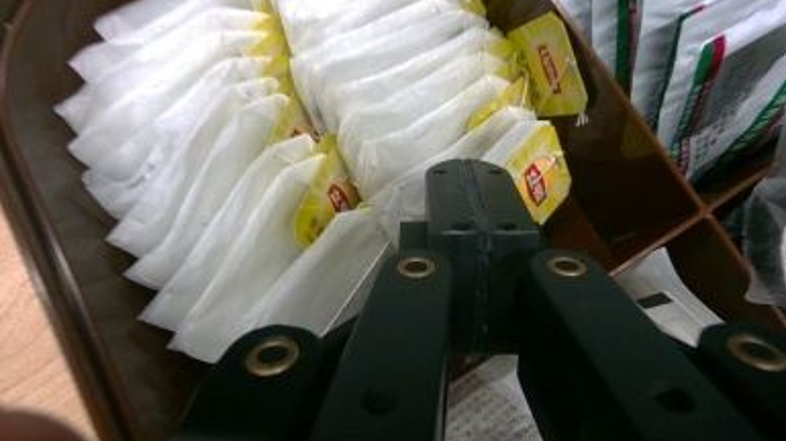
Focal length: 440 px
Depth estimate for the dark brown compartmented tray, please. Roughly is fine.
=> Approx. 12 centimetres.
Tell me the actual length of the yellow-printed packet at (x=539, y=39). Roughly is fine.
=> Approx. 3 centimetres.
Along the viewing direction, how far away is the yellow-printed packet at (x=539, y=39)? Roughly is fine.
=> Approx. 13 centimetres.
How much distance lies between the tea bag at (x=192, y=268) and the yellow-printed packet at (x=539, y=39), point to point? Roughly is fine.
=> Approx. 11 centimetres.
